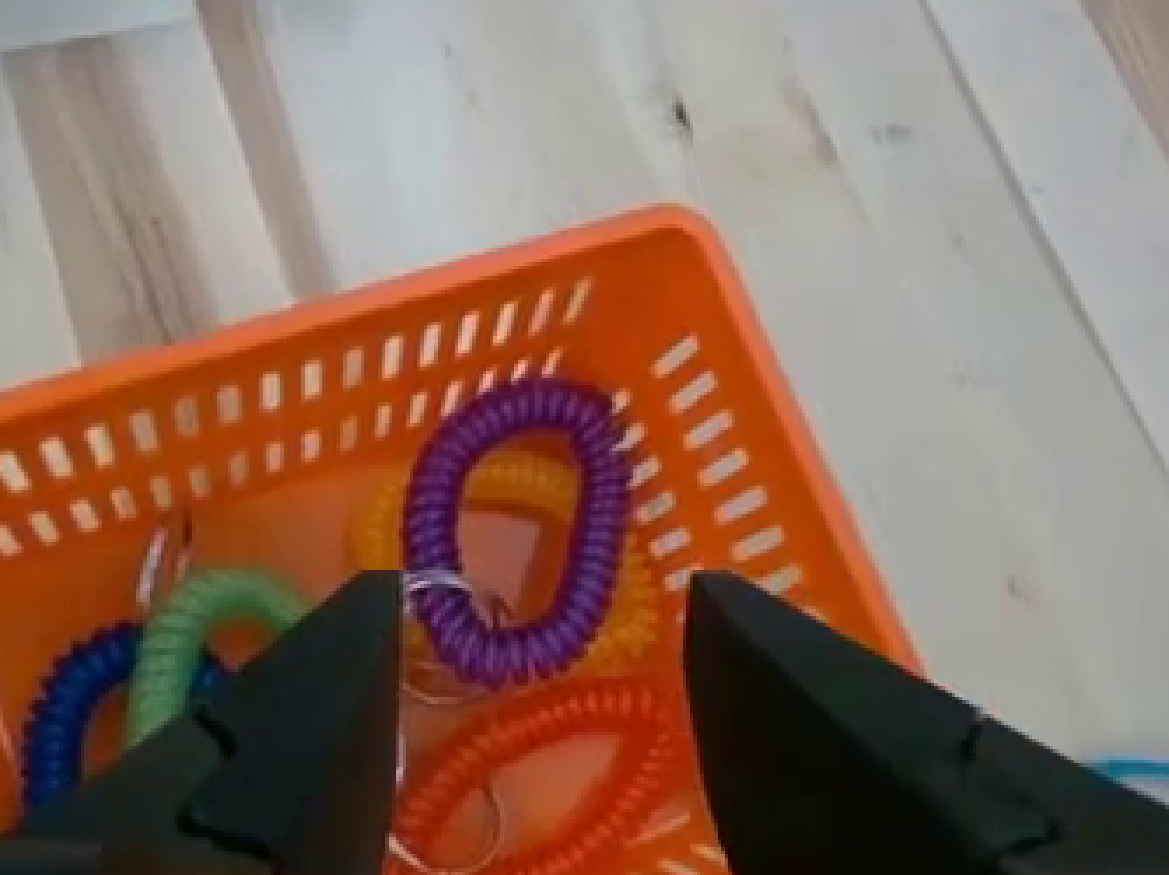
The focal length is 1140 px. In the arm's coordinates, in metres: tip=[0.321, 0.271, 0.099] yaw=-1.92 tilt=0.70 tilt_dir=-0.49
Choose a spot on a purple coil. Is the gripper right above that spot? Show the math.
Purple coil: pixel (495, 656)
Where the gripper would land: (427, 708)
Offset right in the image ≈ 0.009 m
Offset up in the image ≈ 0.007 m
Image right, in the arm's axes = (cos(yaw), sin(yaw)) = (cos(-1.92), sin(-1.92)) = (-0.342, -0.940)
Image up, in the arm's axes = (-sin(yaw), cos(yaw)) = (0.940, -0.342)
Move = offset right · image right + offset up · image up = 0.009 · (-0.342, -0.940) + 0.007 · (0.940, -0.342) = (0.004, -0.011) m
Goal = tip + move = (0.321, 0.271) + (0.004, -0.011) = (0.325, 0.260) m
Distance to move = √(0.004² + (-0.011)²) = 0.012 m
Lined up (within 0.02 m)? 0.012 < 0.02, so yes
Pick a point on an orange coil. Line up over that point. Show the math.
Orange coil: pixel (628, 708)
Where the gripper would land: (427, 708)
Offset right in the image ≈ 0.036 m
Offset up in the image ≈ -0.001 m
Image right, in the arm's axes = (cos(yaw), sin(yaw)) = (cos(-1.92), sin(-1.92)) = (-0.342, -0.940)
Image up, in the arm's axes = (-sin(yaw), cos(yaw)) = (0.940, -0.342)
Move = offset right · image right + offset up · image up = 0.036 · (-0.342, -0.940) + (-0.001) · (0.940, -0.342) = (-0.013, -0.033) m
Goal = tip + move = (0.321, 0.271) + (-0.013, -0.033) = (0.308, 0.238) m
Distance to move = √((-0.013)² + (-0.033)²) = 0.035 m
Lined up before moving (within 0.02 m)? 0.035 ≥ 0.02, so no
